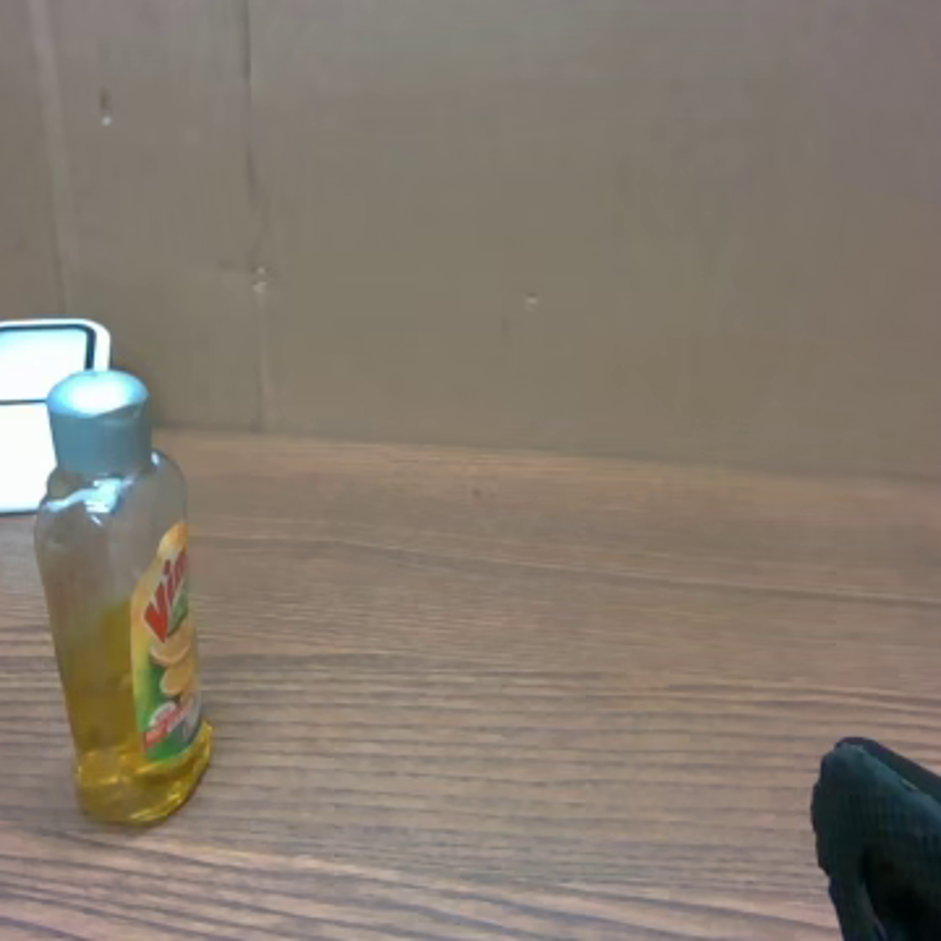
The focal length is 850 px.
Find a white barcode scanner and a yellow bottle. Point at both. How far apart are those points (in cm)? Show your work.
White barcode scanner: pixel (27, 354), depth ~ 54.6 cm
Yellow bottle: pixel (113, 508), depth ~ 27.0 cm
Gap across the image ~ 17.5 cm
Depth gap = 54.6 - 27.0 = 27.6 cm
Distance = sqrt(gap across the image**2 + depth gap**2) = sqrt(17.5**2 + 27.6**2) = 32.7 cm
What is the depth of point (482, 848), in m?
0.309
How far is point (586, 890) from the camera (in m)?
0.295
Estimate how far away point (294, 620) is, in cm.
43.3
